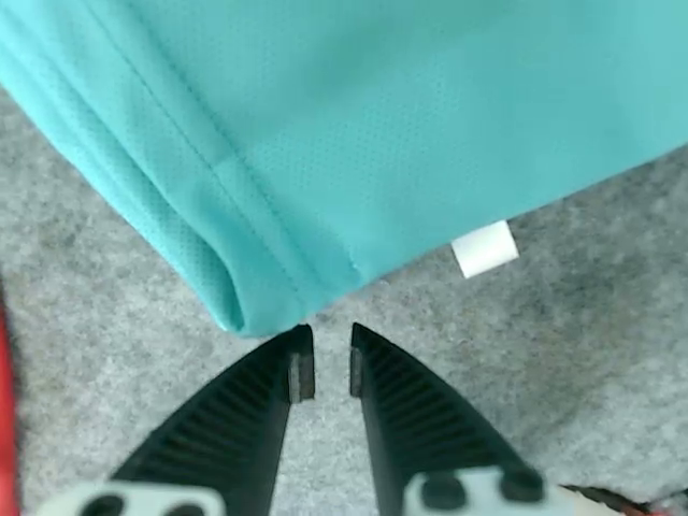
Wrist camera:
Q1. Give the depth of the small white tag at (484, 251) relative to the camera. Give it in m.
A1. 0.13 meters

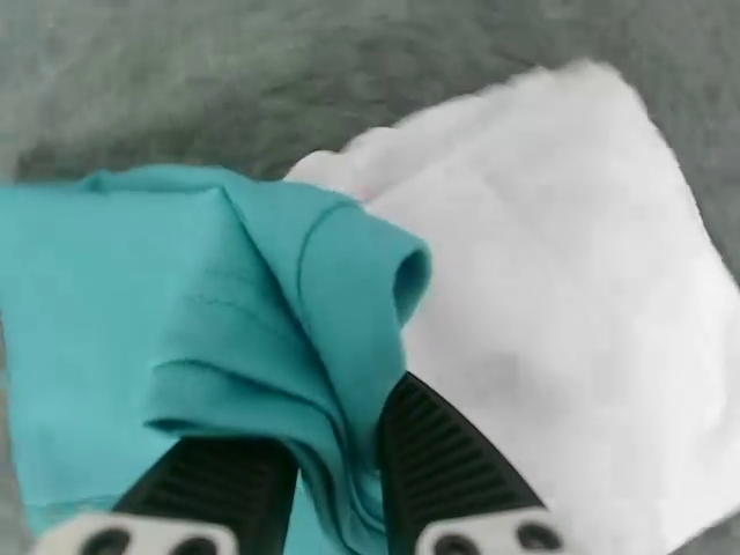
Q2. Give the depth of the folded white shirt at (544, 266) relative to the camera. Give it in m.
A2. 0.18 meters

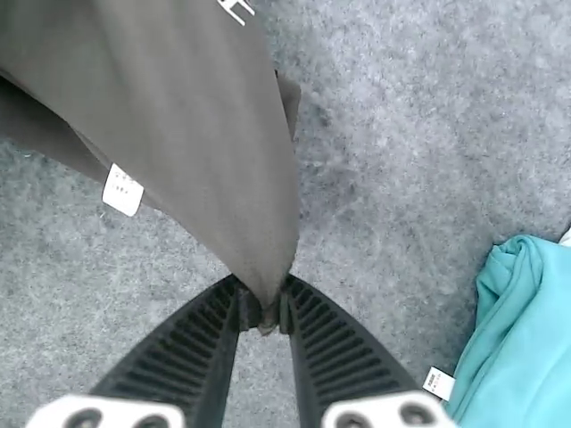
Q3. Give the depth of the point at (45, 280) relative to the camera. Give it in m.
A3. 0.21 meters

